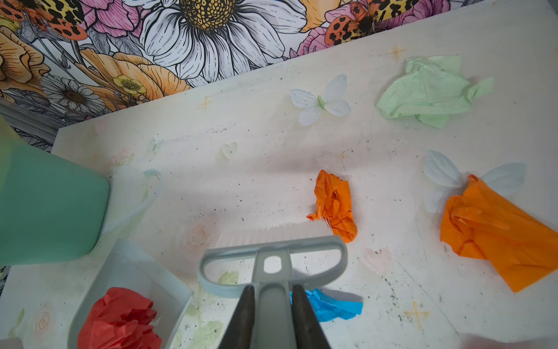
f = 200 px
Depth estimate for the spot at pixel (493, 70), please. In centimetres, please.
27.9 centimetres.
Which is at a greater distance from the camera, the larger orange scrap or the spot at pixel (489, 83)? Answer null if you can't see it.
My answer is the spot at pixel (489, 83).
If I'm looking through this camera, how far away is the pale green scrap? In centimetres, please. Answer null if you can't see it.
It's about 27.6 centimetres away.
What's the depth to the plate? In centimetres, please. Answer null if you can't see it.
null
Where in the image can you see the small orange scrap? Answer null if you can't see it.
(333, 205)
